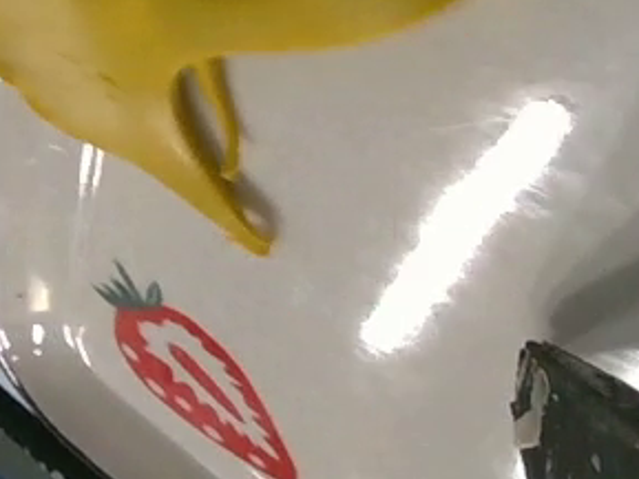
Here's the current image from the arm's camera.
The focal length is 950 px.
(1) Ranking the spot at pixel (43, 385) and the spot at pixel (25, 18) by distance from the camera, which comes out farther?
Solution: spot at pixel (43, 385)
(2) The spot at pixel (337, 140) is less than 90 millimeters from camera, true? (yes/no)
Solution: no
(3) does the spot at pixel (153, 473) exceed 200 millimeters in distance from the camera
(yes/no)
Solution: yes
(4) What is the distance between the spot at pixel (281, 38) and the spot at pixel (337, 140), measured point to point, in millimetres? Just the number.
Solution: 34
(5) Camera distance of the spot at pixel (615, 239), in millimetres? Just the number.
Solution: 132
(6) What distance is the spot at pixel (483, 367) from the camera at, in millimetres? Just the number.
Solution: 166
(7) What is the depth value of the spot at pixel (281, 38), in millimetres? Just the number.
Solution: 119
